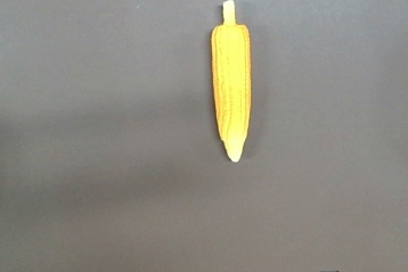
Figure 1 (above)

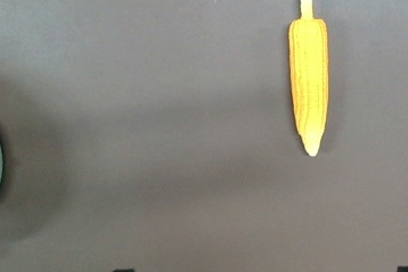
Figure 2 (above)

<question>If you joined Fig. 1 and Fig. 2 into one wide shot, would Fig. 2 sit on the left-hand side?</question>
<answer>Yes</answer>
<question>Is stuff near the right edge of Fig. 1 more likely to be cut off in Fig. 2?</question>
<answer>Yes</answer>
